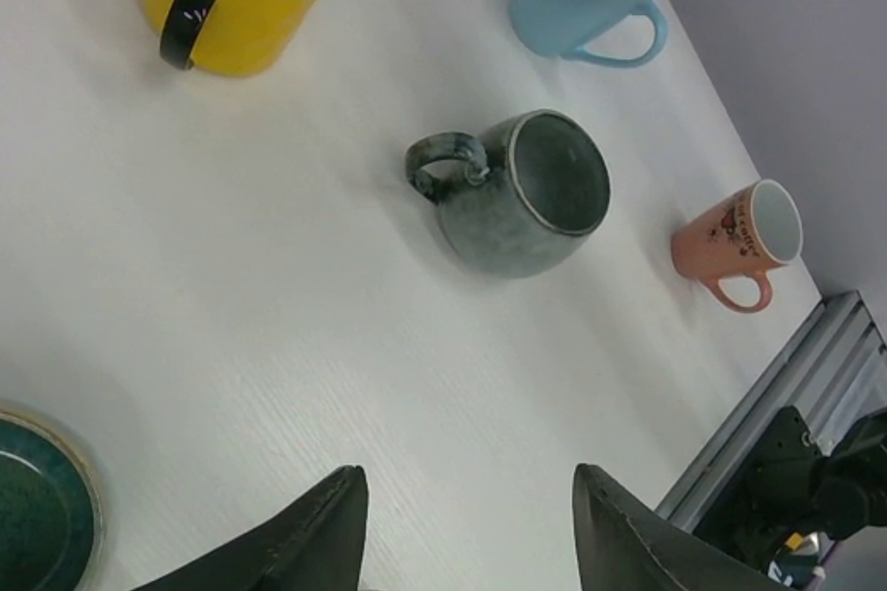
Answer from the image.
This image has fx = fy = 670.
Camera distance of the teal mug at [554, 21]? Answer in a sentence.
Seen from the camera, the teal mug at [554, 21] lies at a depth of 19.4 inches.
Camera distance of the pink mug at [748, 235]? Answer in a sentence.
Seen from the camera, the pink mug at [748, 235] lies at a depth of 20.0 inches.
Camera distance of the grey-blue mug at [525, 200]? Answer in a sentence.
Seen from the camera, the grey-blue mug at [525, 200] lies at a depth of 15.0 inches.
Do you know how wide the grey-blue mug at [525, 200] is? Answer in a sentence.
The grey-blue mug at [525, 200] is approximately 4.2 inches in width.
